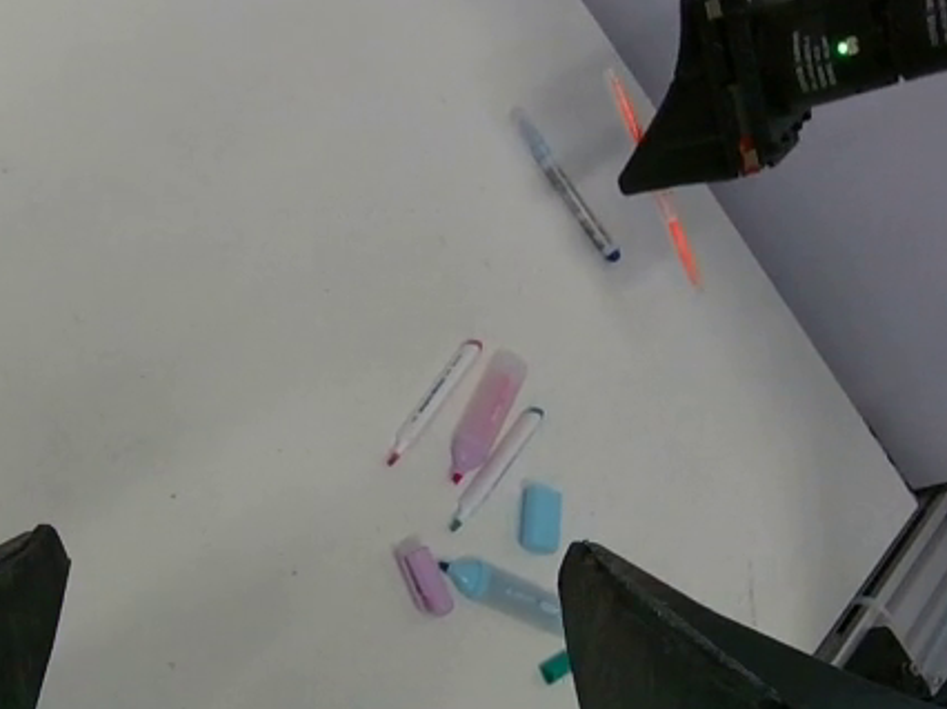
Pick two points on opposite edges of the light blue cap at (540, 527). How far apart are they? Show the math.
True size ~ 4.6 cm
Edge pixels: (540, 483), (540, 554)
Size in pixels = 554 - 483 = 71 px
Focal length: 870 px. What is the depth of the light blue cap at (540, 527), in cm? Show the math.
Distance = focal length * true size / size in pixels = 870 * 4.6 / 71 = 56.4 cm
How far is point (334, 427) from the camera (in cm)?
51.6
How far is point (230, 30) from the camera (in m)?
0.56
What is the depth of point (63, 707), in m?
0.41
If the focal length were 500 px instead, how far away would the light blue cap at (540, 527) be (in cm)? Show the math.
Distance = focal length * true size / size in pixels = 500 * 4.6 / 71 = 32.4 cm
